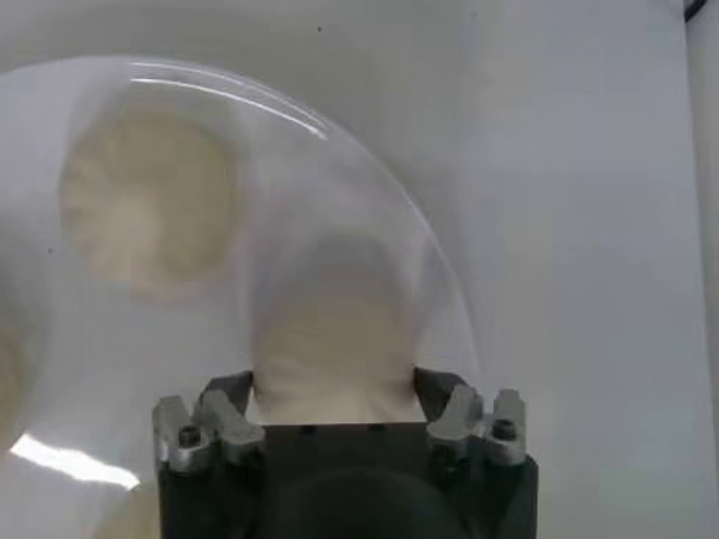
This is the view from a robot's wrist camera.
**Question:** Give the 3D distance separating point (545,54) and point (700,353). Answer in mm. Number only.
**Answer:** 212

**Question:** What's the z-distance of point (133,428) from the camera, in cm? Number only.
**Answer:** 22.6

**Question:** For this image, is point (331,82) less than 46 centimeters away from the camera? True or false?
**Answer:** True

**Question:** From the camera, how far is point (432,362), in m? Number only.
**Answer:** 0.265

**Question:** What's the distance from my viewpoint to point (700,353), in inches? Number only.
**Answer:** 12.7

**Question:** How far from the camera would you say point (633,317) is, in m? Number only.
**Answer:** 0.312

